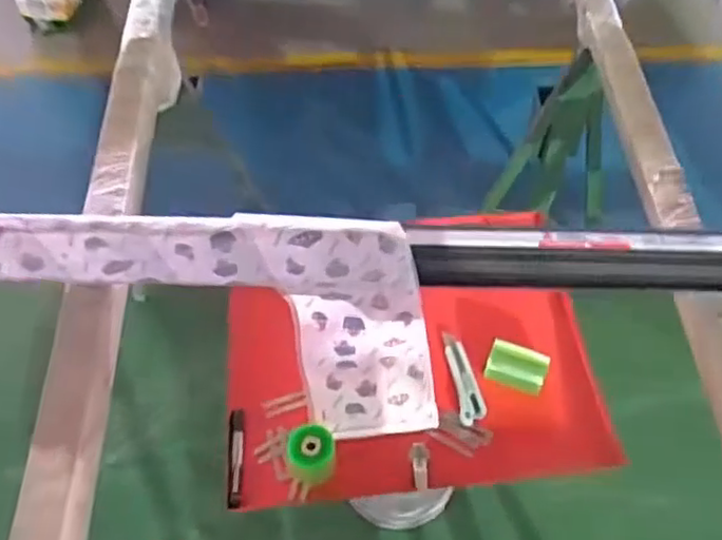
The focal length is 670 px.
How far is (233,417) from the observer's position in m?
1.01

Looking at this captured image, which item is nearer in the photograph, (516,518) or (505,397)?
(505,397)

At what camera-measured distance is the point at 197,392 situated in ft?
5.81

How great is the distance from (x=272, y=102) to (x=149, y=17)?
154.0 cm

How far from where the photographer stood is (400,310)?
86.1 centimetres

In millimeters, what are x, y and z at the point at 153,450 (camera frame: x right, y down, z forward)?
(-523, 456, 1699)

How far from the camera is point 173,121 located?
144.9cm

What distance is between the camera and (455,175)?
6.202ft

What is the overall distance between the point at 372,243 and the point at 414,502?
95.7 centimetres

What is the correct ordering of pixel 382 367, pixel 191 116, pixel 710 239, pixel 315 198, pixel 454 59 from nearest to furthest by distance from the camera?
pixel 710 239
pixel 382 367
pixel 191 116
pixel 315 198
pixel 454 59

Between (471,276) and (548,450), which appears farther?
(548,450)

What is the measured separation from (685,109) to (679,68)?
13.1 centimetres

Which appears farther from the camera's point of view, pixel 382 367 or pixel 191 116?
pixel 191 116

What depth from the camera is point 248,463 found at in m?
0.98

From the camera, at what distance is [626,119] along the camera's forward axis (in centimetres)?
106.3

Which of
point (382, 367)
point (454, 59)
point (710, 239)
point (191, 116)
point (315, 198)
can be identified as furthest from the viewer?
point (454, 59)

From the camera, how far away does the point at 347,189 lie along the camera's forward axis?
1.94 metres

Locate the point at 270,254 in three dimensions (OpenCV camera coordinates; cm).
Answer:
(-10.7, -1.8, 79.7)

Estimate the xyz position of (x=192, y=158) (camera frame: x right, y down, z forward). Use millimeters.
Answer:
(-372, -246, 1490)

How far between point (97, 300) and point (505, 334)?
635 millimetres

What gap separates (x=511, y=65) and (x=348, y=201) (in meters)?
0.98

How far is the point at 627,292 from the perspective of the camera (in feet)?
5.15

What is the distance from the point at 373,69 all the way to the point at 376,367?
202.1 centimetres
